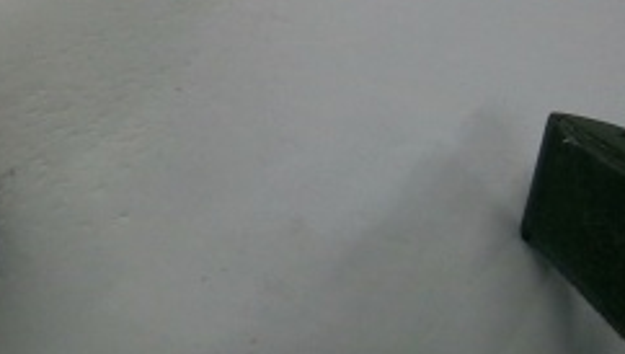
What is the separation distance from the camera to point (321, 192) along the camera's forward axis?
0.343 ft

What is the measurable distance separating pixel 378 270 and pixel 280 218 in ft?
0.062

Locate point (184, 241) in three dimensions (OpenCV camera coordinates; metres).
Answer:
(-0.022, 0.011, 0.096)

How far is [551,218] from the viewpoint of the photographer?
8.8cm

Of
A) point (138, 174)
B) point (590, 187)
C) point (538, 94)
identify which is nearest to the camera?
point (590, 187)

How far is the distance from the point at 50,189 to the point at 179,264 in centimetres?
2.7

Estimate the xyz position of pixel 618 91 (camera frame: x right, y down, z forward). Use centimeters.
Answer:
(6.2, -1.8, 12.5)

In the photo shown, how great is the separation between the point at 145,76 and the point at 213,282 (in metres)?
0.043

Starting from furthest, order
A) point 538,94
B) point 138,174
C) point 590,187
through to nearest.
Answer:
point 538,94
point 138,174
point 590,187

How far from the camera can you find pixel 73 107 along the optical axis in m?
0.101

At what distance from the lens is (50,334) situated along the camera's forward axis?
87mm

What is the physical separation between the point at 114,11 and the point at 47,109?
26 millimetres

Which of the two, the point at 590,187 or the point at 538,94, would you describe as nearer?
the point at 590,187

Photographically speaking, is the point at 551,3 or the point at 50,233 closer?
the point at 50,233

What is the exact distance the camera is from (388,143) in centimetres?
11.1

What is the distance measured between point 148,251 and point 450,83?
0.225 ft

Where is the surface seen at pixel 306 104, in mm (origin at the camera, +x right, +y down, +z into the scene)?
(-2, -14, 111)

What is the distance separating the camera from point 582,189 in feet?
0.260

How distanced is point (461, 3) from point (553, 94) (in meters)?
0.027

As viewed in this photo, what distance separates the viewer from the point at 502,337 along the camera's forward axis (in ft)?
0.331

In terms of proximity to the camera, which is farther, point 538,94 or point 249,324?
point 538,94

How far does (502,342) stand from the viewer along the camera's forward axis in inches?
3.95

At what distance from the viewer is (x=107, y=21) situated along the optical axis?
11.0 cm
